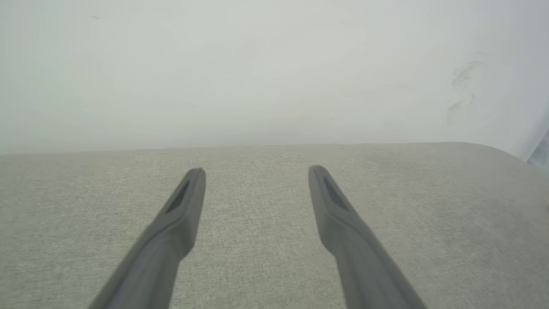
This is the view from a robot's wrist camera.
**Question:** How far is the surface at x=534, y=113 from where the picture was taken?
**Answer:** 819 millimetres.

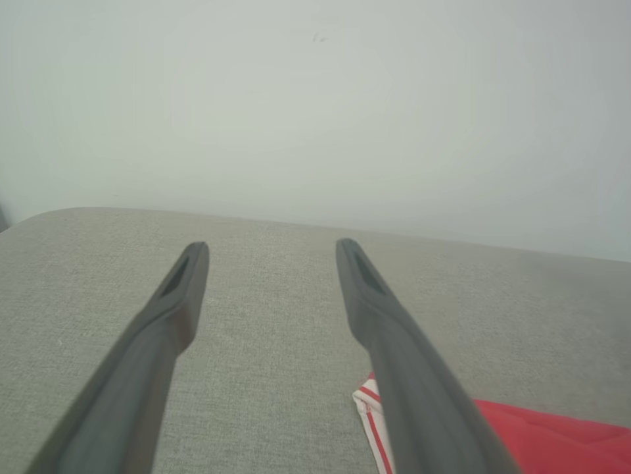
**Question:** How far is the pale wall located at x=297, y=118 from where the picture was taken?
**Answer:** 580 millimetres.

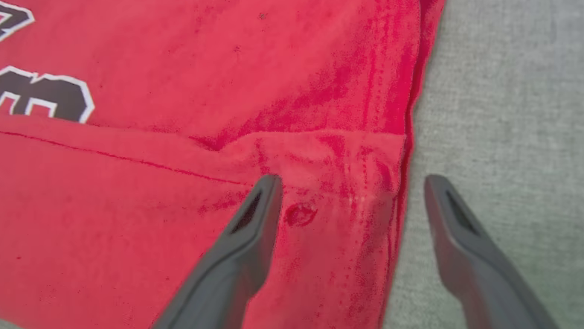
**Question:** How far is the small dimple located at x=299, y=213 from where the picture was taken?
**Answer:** 121 millimetres.

